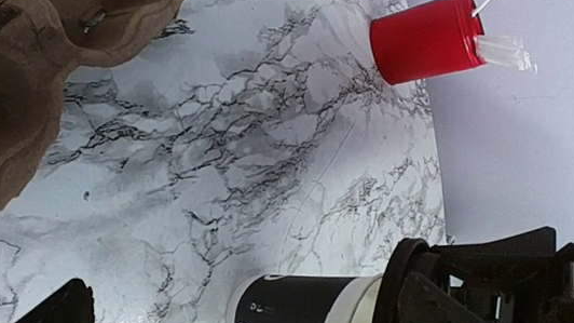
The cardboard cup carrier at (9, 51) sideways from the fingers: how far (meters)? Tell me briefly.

It's 0.106 m to the left.

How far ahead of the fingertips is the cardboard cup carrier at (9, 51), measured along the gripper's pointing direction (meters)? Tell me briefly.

Approximately 0.076 m.

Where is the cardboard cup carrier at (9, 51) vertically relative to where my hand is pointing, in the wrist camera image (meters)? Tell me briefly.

Around 0.053 m up, I think.

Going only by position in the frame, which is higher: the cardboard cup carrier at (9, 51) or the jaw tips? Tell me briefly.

In the frame, the cardboard cup carrier at (9, 51) appears higher than the jaw tips.

